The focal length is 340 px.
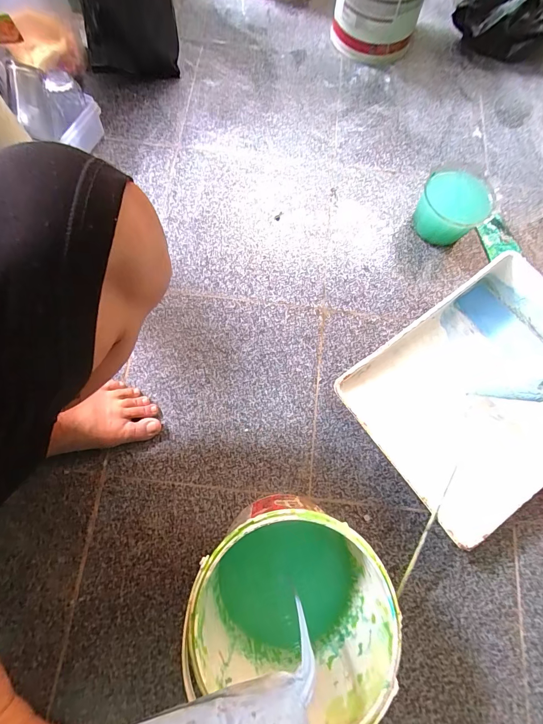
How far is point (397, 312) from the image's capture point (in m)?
0.58

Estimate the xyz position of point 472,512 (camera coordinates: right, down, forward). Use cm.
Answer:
(26.2, 19.6, 44.2)

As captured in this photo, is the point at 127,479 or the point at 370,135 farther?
the point at 370,135

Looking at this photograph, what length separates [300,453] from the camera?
51.8cm

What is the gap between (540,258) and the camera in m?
0.61

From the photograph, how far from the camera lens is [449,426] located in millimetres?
498

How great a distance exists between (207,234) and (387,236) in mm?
327

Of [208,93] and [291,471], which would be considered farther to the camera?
[208,93]

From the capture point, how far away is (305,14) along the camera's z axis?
771 mm

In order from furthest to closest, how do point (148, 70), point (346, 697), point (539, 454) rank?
point (148, 70) → point (539, 454) → point (346, 697)

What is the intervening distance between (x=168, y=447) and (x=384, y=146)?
0.69m

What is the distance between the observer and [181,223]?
61.8 cm

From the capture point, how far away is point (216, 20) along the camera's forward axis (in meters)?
0.77

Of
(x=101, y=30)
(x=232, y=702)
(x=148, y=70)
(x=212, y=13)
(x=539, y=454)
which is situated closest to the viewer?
(x=232, y=702)

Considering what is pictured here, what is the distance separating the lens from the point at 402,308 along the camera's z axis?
58.6cm

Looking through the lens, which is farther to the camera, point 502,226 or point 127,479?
point 502,226

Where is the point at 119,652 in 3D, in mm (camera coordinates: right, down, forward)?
(-198, 381, 445)

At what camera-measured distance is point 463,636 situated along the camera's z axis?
0.46 metres

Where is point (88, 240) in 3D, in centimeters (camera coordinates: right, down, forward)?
(-10.2, -6.8, 18.9)

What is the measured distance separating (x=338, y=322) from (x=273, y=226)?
0.22 m

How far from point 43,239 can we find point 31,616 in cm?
52.2

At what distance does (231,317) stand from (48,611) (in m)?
0.48

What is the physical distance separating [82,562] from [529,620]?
0.62m
